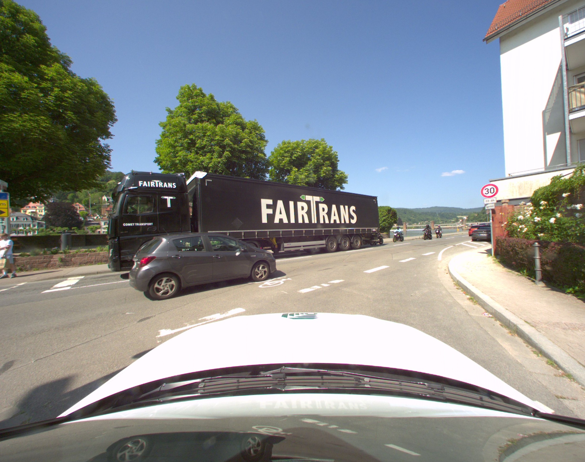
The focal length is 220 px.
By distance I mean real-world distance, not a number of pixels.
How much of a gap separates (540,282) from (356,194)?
11784 millimetres

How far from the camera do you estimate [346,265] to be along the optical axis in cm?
869

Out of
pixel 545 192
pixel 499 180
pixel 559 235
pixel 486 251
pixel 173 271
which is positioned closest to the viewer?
pixel 173 271

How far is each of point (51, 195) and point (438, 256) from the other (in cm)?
2626

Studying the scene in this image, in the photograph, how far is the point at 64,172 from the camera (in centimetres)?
1307

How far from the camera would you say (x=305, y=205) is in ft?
41.9

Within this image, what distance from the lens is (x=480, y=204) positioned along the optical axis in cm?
943

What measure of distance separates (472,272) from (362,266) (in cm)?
332

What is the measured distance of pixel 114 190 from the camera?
775cm

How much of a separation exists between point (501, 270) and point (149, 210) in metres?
11.9

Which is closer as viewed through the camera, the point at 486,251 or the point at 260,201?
the point at 260,201

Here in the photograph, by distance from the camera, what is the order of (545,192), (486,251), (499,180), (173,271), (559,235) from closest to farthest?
(173,271)
(559,235)
(545,192)
(499,180)
(486,251)

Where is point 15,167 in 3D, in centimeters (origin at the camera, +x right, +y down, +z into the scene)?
(-1459, -321, 1135)

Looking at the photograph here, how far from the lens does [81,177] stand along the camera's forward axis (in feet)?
52.1

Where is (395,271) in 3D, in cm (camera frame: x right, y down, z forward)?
(335, 139, 742)

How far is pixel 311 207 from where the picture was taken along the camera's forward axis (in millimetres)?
12953

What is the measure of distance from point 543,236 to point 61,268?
61.7 ft

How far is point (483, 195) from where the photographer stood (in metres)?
9.35

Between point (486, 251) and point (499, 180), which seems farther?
point (486, 251)

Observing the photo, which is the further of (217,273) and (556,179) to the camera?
(556,179)

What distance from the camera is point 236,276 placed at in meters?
6.07

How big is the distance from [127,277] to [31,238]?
1859 centimetres

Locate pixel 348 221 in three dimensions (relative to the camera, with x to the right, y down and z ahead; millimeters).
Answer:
(3562, -588, 15118)
